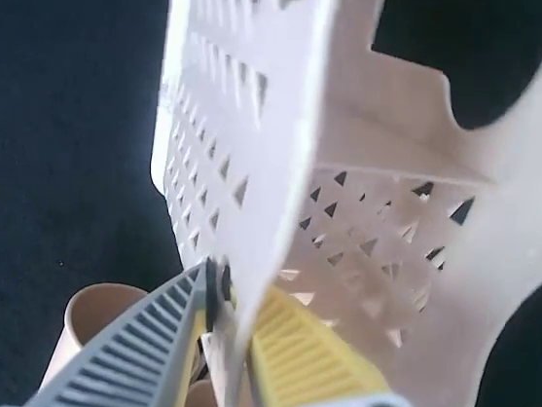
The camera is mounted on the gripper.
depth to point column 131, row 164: 10.6 inches.
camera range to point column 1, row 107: 10.8 inches.
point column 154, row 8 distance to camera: 10.1 inches.
